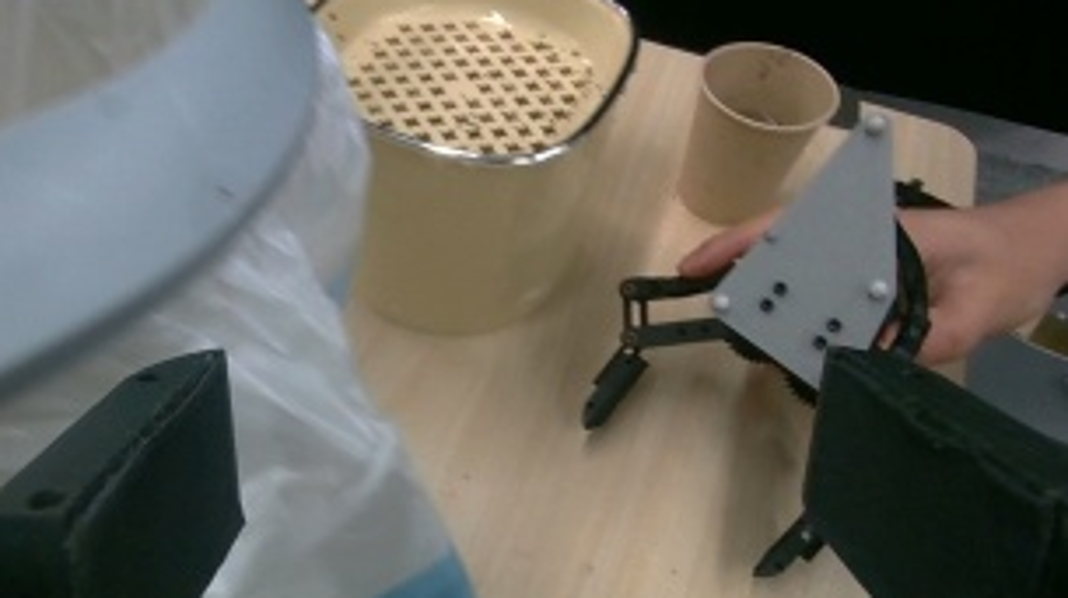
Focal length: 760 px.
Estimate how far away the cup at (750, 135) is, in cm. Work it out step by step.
True size ≈ 6.1 cm
Endpoints: (690, 122), (803, 147)
Size in pixels = √((803 − 690)² + (147 − 122)²) = 116 px
Distance from the camera = focal length × true size / size in pixels = 760 × 6.1 / 116 = 40.0 cm
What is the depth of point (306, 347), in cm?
11.6
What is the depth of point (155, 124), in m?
0.116
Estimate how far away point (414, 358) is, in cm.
39.0
